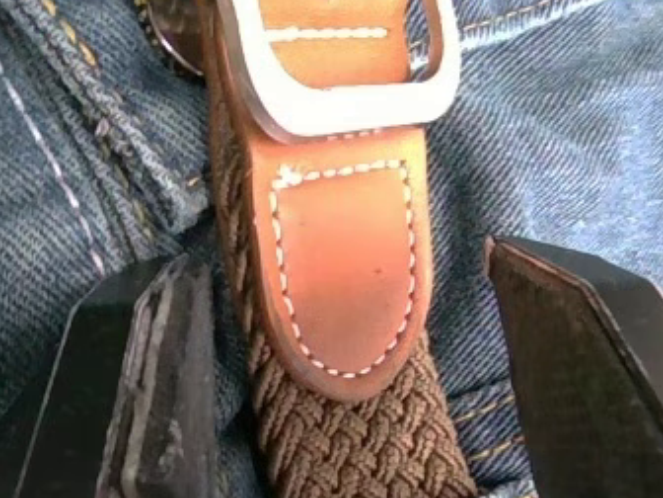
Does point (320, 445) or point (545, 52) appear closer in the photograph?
point (320, 445)

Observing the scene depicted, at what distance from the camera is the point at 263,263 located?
0.095 meters

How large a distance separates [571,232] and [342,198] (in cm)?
4.8

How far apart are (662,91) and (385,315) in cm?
8.2

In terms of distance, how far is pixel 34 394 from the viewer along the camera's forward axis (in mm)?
67

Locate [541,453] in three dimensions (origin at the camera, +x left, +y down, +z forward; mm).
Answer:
(-24, 24, 93)

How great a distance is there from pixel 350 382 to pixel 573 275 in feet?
0.103

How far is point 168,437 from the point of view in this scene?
0.211ft

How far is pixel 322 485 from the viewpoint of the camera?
98 millimetres

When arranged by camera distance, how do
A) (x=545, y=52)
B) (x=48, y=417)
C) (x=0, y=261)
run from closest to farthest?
(x=48, y=417), (x=0, y=261), (x=545, y=52)

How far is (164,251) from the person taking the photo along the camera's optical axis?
0.325 feet

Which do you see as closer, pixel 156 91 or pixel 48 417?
pixel 48 417

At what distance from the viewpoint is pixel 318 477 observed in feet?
0.321

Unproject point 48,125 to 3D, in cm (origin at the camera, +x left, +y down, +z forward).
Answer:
(3.5, -1.5, 9.4)

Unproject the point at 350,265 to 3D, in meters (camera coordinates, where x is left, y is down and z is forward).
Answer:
(-0.002, 0.002, 0.102)

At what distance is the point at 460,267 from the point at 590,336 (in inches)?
1.84

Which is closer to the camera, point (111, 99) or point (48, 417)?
point (48, 417)

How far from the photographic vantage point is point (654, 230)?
14.3 cm

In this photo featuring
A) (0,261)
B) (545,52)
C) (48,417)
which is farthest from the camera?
(545,52)

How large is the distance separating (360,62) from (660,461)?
6.2 cm

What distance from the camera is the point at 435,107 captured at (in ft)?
0.357

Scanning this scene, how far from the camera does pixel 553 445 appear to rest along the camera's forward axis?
0.291 ft
